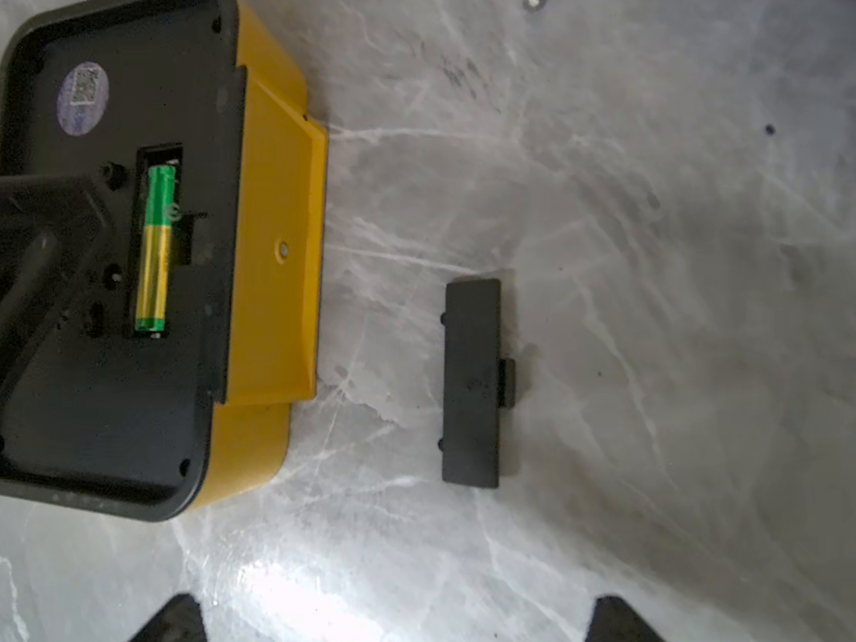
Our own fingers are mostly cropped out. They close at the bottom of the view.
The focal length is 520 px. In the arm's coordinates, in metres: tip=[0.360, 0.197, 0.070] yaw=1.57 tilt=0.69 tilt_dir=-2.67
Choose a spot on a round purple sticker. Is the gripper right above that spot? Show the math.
Round purple sticker: at (83, 88)
Where the gripper would land: (468, 546)
Error right in the picture ~ -0.117 m
Error up in the picture ~ 0.133 m
Picture right, in the arm's axes = (cos(yaw), sin(yaw)) = (cos(1.57), sin(1.57)) = (0.001, 1.000)
Picture up, in the arm's axes = (-sin(yaw), cos(yaw)) = (-1.000, 0.001)
Move = error right * picture right + error up * picture up = -0.117 * (0.001, 1.000) + 0.133 * (-1.000, 0.001) = (-0.133, -0.117) m
Target = tip + move = (0.360, 0.197) + (-0.133, -0.117) = (0.227, 0.080) m
Distance to move = sqrt((-0.133)**2 + (-0.117)**2) = 0.177 m
Lined up (within 0.02 m)? 0.177 >= 0.02, so no
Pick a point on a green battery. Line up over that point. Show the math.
Green battery: at (160, 211)
Where the gripper would land: (468, 546)
Error right in the picture ~ -0.083 m
Error up in the picture ~ 0.090 m
Picture right, in the arm's axes = (cos(yaw), sin(yaw)) = (cos(1.57), sin(1.57)) = (0.001, 1.000)
Picture up, in the arm's axes = (-sin(yaw), cos(yaw)) = (-1.000, 0.001)
Move = error right * picture right + error up * picture up = -0.083 * (0.001, 1.000) + 0.090 * (-1.000, 0.001) = (-0.090, -0.083) m
Target = tip + move = (0.360, 0.197) + (-0.090, -0.083) = (0.270, 0.114) m
Distance to move = sqrt((-0.090)**2 + (-0.083)**2) = 0.122 m
Lined up to begin with (within 0.02 m)? 0.122 >= 0.02, so no
